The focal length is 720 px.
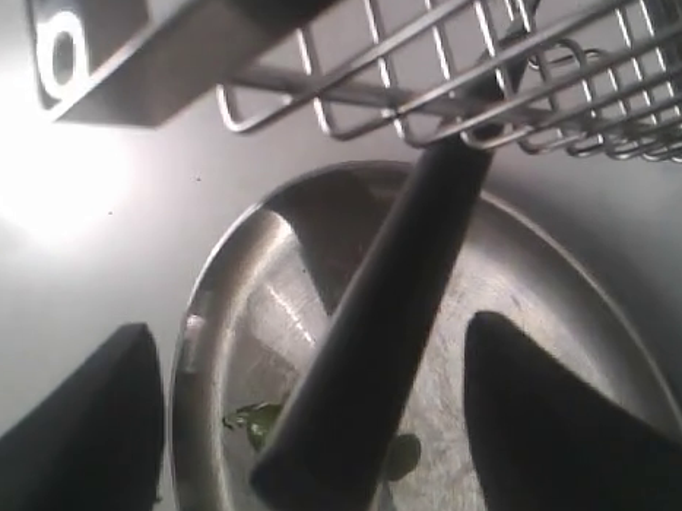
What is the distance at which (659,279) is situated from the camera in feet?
0.797

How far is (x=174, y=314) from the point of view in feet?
1.342

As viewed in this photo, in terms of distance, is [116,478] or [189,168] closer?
[116,478]

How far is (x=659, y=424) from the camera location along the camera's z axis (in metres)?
0.239

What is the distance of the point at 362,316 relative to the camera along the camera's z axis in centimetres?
11.8

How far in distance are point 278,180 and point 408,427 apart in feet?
0.436

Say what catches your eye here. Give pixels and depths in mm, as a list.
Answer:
- knife [390,276]: 123 mm

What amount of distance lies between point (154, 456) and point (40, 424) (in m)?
0.035

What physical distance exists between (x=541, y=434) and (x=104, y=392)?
2.26 inches

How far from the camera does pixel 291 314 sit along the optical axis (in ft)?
1.140

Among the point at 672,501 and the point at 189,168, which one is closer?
the point at 672,501

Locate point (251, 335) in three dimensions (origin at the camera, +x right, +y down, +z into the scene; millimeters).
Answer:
(-45, 40, 364)

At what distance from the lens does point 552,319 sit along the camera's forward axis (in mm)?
262

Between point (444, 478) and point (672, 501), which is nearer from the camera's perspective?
point (672, 501)

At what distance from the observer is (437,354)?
29.3 centimetres

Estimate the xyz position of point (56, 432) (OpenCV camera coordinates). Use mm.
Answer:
(-35, 22, 89)

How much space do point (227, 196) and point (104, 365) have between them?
0.278 meters

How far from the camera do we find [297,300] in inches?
13.56
